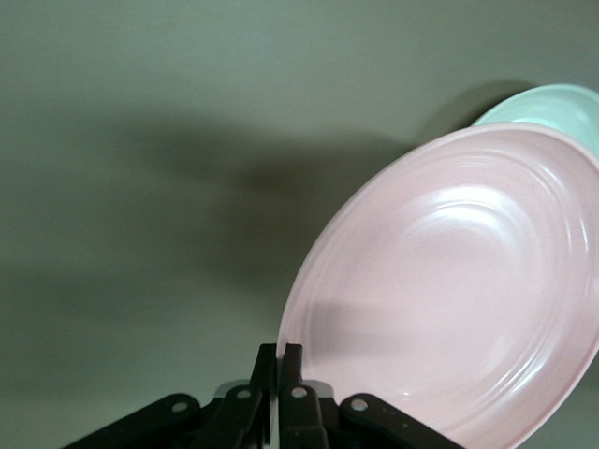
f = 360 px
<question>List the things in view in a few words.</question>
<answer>pink plate, mint-green dish, black gripper, grey-green surface</answer>
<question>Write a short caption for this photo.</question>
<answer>Gripper holding a plate's edge</answer>
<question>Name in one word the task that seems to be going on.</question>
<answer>Grasping</answer>
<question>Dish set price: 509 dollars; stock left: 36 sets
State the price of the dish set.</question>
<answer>509 dollars</answer>
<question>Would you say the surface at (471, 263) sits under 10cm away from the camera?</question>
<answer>no</answer>
